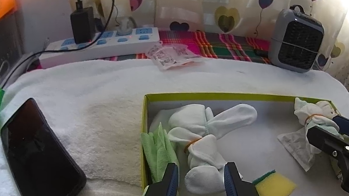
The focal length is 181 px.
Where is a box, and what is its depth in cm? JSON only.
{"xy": [254, 137], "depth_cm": 20.2}
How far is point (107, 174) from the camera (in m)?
0.148
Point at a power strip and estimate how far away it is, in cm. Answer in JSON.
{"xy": [101, 44], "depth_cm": 27.4}
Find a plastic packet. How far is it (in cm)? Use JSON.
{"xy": [171, 56], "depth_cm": 27.9}
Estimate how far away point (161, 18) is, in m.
0.358
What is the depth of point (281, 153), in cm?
19.2
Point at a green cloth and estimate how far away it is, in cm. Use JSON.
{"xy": [158, 149], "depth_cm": 13.6}
